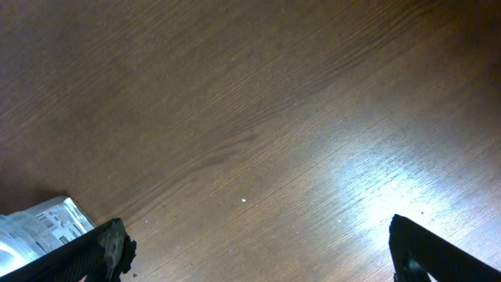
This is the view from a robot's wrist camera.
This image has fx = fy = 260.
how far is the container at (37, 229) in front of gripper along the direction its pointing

I'd say 12.0 cm.

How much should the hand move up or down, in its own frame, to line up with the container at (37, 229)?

For the arm to point straight at the container at (37, 229), its up/down shift in the gripper's own frame is 11.7 cm down.

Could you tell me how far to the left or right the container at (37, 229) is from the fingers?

21.4 cm left to line up with the container at (37, 229).

